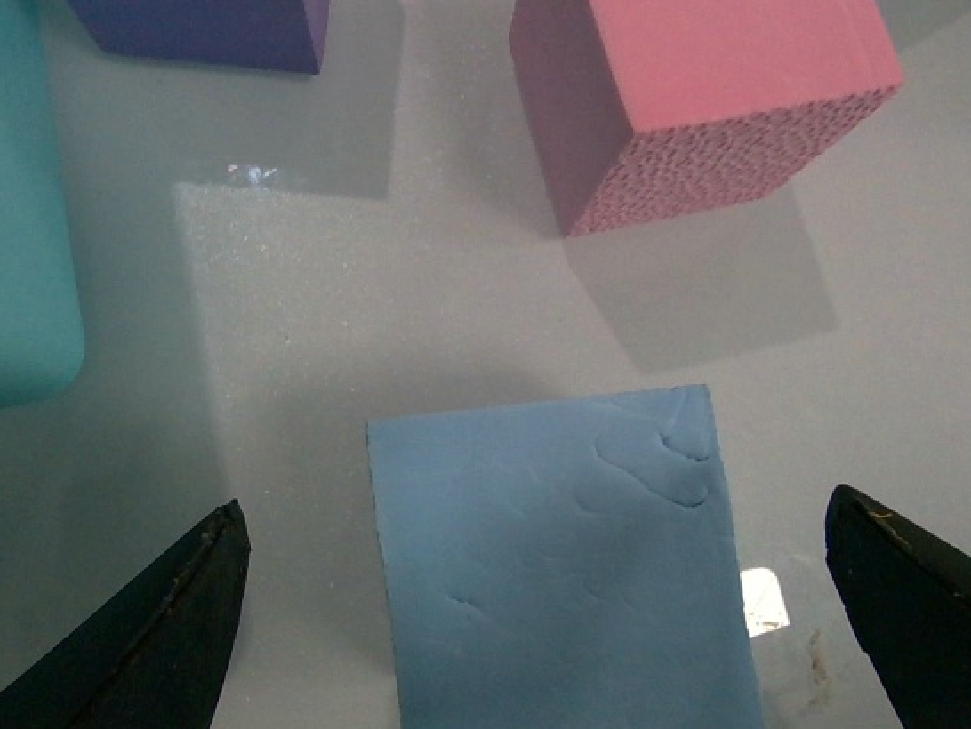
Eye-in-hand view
Pushing a blind up over this picture from the bottom, which disappears first: the light-blue block at x=557, y=534 or the pink cube at x=699, y=48?
the light-blue block
Viewed upside down, would the light-blue block at x=557, y=534 look higher in the photo than the pink cube at x=699, y=48?
yes
